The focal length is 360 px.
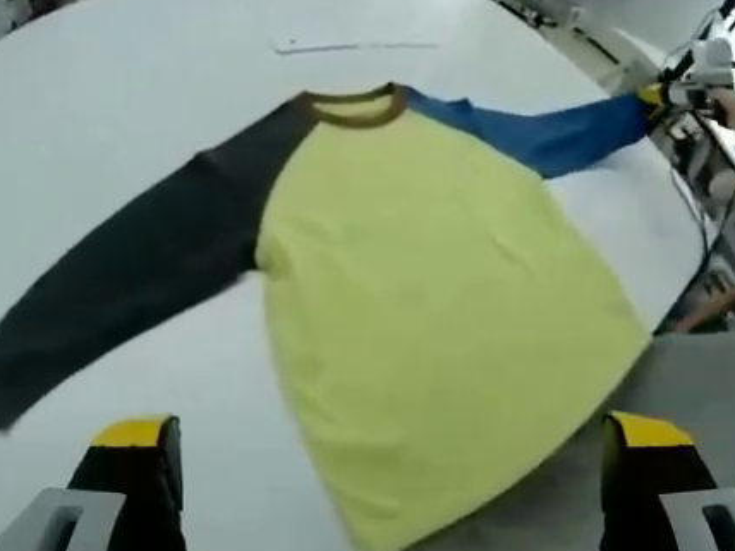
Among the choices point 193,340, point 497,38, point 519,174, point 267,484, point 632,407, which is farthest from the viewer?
point 497,38

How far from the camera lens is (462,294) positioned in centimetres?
30.6

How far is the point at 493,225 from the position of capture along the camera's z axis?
0.353m

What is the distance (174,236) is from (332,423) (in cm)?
19.8

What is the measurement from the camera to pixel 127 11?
0.480 metres

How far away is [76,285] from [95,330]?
0.049m

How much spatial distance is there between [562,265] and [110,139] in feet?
1.712

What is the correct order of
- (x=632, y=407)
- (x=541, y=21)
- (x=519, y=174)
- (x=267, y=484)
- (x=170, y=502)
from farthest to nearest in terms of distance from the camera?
(x=541, y=21)
(x=519, y=174)
(x=632, y=407)
(x=267, y=484)
(x=170, y=502)

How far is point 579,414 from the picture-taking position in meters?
0.271

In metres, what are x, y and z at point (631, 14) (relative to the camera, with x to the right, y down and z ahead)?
(3.146, -3.176, 2.660)

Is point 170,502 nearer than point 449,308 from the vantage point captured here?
Yes

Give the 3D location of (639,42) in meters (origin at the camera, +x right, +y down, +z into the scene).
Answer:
(1.795, -1.564, 1.536)

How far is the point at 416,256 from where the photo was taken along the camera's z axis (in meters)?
0.315

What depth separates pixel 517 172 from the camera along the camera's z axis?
0.399 m

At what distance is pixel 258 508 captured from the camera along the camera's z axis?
200 millimetres

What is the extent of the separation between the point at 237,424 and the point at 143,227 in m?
0.186

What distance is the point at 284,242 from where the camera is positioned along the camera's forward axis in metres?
0.290

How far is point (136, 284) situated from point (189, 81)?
292 millimetres

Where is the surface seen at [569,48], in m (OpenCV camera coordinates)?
(2.171, -2.482, 2.963)

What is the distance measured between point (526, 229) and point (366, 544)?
13.06 inches

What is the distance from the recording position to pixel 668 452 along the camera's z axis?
2.53 inches

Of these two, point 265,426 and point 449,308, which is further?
point 449,308

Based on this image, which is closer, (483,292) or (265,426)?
(265,426)
